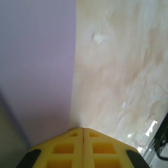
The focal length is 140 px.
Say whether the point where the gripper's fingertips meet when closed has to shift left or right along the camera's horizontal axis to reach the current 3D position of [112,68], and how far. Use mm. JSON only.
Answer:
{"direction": "right", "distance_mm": 22}

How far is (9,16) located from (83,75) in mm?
48

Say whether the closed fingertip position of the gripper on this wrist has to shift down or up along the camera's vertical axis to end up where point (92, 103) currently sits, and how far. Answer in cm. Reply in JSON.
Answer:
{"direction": "up", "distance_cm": 2.2}

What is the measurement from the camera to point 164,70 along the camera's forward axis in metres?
0.197

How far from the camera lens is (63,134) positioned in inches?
3.16

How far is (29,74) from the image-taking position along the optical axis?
60 millimetres

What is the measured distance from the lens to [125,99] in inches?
5.20

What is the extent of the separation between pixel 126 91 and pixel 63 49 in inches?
3.19

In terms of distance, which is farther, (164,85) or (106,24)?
(164,85)

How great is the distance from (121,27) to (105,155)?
84 mm

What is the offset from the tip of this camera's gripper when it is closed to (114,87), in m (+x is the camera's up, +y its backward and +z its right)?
(0.033, -0.018, 0.025)

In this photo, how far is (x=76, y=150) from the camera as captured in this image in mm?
64

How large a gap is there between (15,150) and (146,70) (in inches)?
5.51

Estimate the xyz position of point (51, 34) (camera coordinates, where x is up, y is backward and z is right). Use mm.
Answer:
(23, -63, -15)

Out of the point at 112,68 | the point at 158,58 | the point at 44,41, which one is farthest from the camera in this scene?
the point at 158,58

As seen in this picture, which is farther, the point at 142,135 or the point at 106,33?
the point at 142,135

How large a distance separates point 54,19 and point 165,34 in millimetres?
153

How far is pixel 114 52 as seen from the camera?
0.101m

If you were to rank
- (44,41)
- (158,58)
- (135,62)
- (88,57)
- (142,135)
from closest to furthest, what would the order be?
(44,41) → (88,57) → (135,62) → (158,58) → (142,135)

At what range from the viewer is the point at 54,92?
0.235 feet

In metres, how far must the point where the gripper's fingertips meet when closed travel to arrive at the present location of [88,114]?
0.014

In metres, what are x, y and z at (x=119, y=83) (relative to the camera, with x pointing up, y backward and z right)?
(0.000, -0.116, 0.030)

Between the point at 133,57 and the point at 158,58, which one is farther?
the point at 158,58

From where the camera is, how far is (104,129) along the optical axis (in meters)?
0.117

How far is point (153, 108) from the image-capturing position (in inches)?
8.01

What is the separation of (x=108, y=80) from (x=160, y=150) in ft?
0.883

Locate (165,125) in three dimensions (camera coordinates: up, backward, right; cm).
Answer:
(-8.2, -27.5, 16.4)
